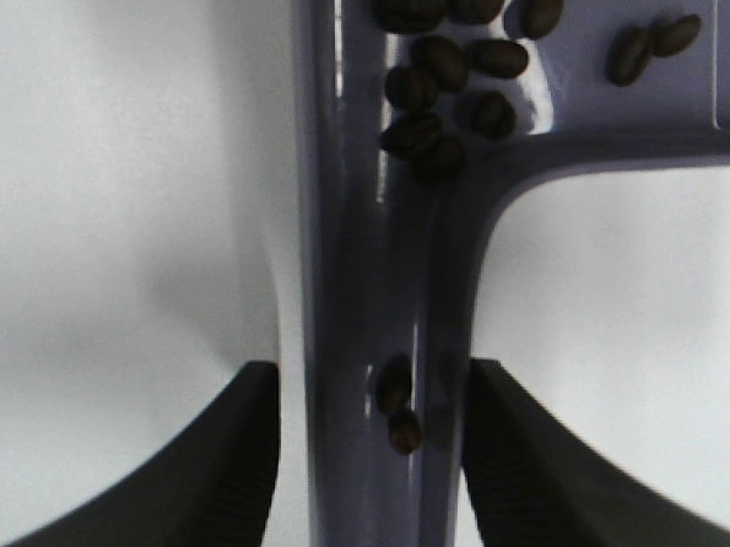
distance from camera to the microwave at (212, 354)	not in this picture
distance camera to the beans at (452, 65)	11 cm
